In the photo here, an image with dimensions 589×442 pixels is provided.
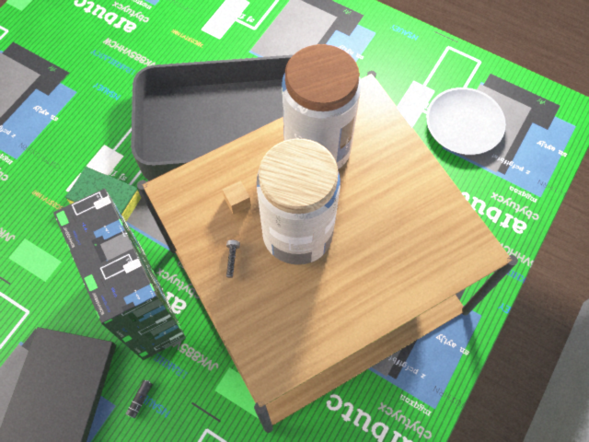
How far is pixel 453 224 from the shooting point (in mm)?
725

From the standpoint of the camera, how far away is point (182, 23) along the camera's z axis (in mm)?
1119

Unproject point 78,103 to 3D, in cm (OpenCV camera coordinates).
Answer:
(-36.4, -19.8, 105.0)

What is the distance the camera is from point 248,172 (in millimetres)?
752

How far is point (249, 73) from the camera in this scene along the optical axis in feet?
3.42

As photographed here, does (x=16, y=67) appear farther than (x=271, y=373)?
Yes

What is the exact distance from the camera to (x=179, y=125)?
1028 millimetres

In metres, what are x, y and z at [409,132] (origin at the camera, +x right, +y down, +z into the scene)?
(0.143, -0.111, 0.775)

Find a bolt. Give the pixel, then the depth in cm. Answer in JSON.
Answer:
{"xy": [232, 256], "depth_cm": 69.7}

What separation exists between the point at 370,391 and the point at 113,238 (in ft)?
1.33

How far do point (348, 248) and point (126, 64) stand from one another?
59.4 centimetres

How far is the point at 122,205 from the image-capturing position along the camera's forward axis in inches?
36.85

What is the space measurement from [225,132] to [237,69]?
0.11 meters

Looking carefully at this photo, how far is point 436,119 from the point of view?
102.6cm

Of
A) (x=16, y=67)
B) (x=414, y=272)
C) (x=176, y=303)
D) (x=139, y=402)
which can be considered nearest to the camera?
(x=414, y=272)

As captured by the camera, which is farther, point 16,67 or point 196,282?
point 16,67

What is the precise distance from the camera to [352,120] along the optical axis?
0.67 metres

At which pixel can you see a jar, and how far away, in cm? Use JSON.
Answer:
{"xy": [298, 200], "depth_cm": 57.1}

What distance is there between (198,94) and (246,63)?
0.328ft
